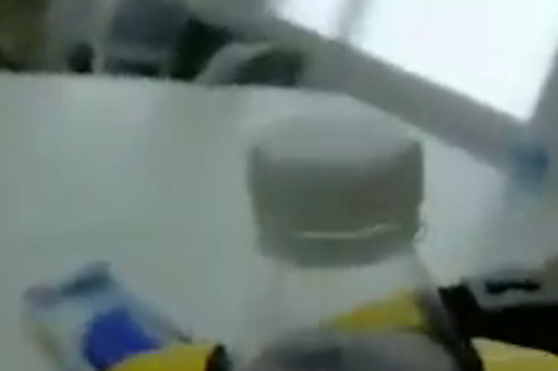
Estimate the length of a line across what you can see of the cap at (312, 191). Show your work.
Real size ≈ 2.9 cm
Edges: (250, 191), (422, 191)
Size in pixels = 422 - 250 = 172 px
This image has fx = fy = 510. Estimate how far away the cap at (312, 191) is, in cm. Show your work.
Distance = focal length * real size / size in pixels = 510 * 2.9 / 172 = 8.6 cm
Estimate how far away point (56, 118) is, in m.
0.845
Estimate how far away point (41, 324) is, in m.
0.376
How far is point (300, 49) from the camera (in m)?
2.978
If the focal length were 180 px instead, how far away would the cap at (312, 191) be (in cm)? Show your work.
Distance = focal length * real size / size in pixels = 180 * 2.9 / 172 = 3.0 cm
